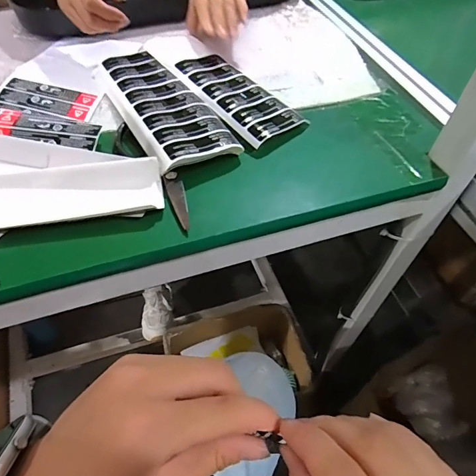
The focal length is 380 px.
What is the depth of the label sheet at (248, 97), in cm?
47.3
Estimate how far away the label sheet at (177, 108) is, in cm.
46.0
